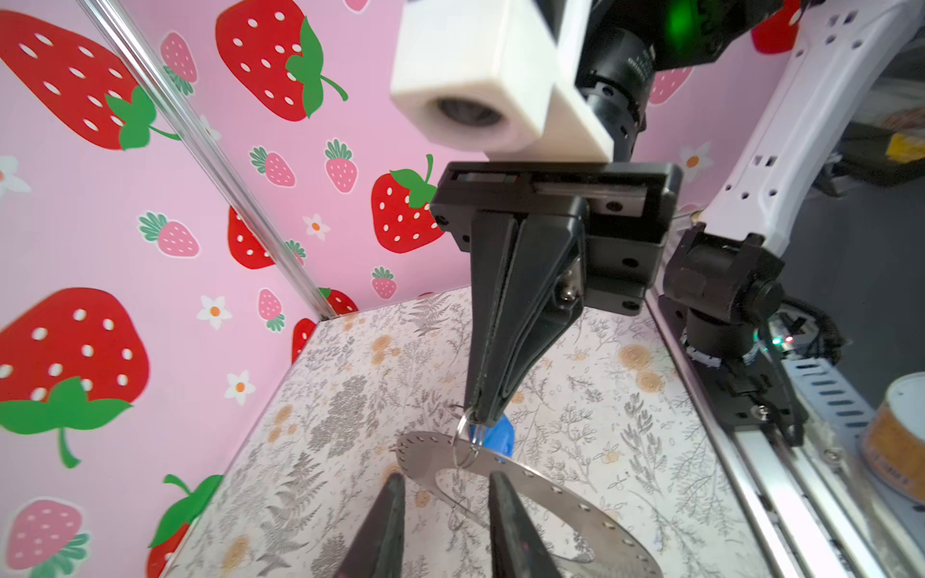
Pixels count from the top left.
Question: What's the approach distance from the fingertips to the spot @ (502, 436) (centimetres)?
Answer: The forward offset of the spot @ (502, 436) from the gripper's fingertips along the tool axis is 4.5 cm.

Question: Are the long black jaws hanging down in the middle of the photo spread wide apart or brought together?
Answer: The jaws are brought together, with their tips nearly touching.

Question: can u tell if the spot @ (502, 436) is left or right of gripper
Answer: In this image, the spot @ (502, 436) sits on the gripper's right.

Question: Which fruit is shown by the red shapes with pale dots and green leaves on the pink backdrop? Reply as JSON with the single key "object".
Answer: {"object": "strawberry"}

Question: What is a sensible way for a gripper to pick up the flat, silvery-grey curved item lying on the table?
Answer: Approach slowly and pinch it by its thin edge, taking care not to drag or snag the cloth beneath it.

